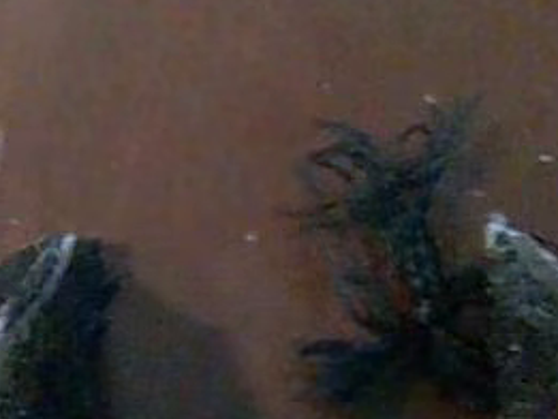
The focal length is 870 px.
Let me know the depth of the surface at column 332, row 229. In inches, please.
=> About 5 in from the camera.
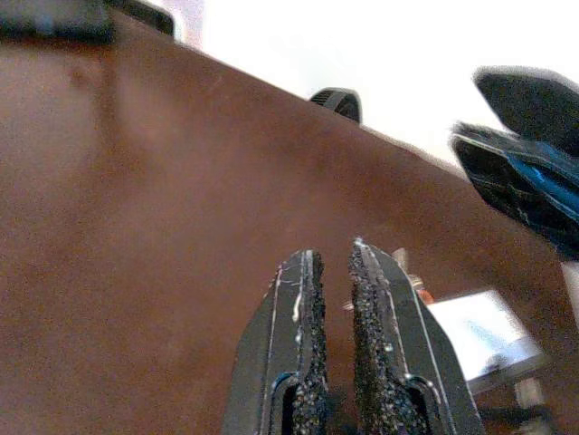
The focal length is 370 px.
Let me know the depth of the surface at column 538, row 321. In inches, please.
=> About 10 in from the camera.
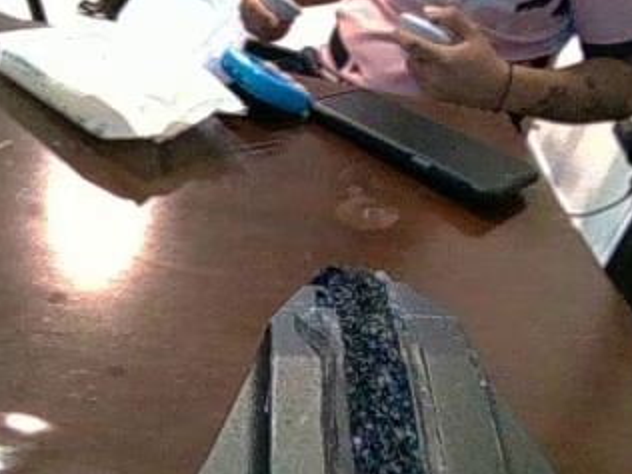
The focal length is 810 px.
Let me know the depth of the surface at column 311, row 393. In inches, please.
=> About 3 in from the camera.
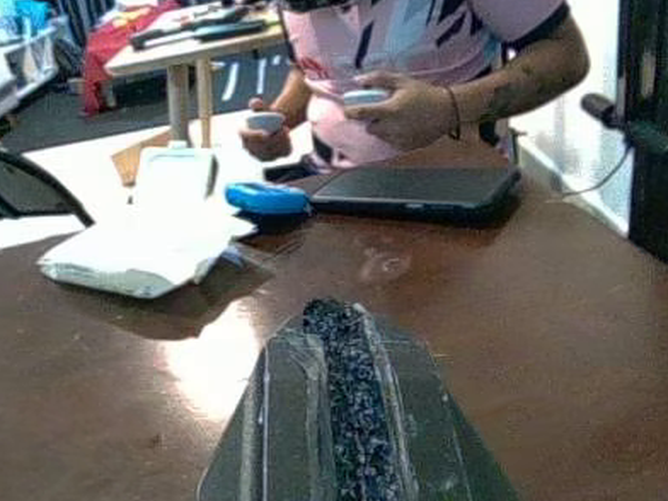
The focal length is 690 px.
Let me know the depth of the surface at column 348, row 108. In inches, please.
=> About 32 in from the camera.
